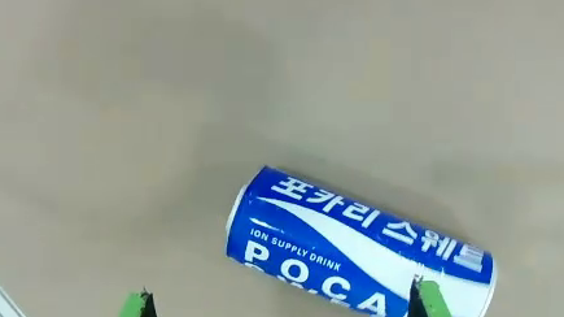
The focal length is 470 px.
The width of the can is 50 mm.
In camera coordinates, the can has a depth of 211 mm.
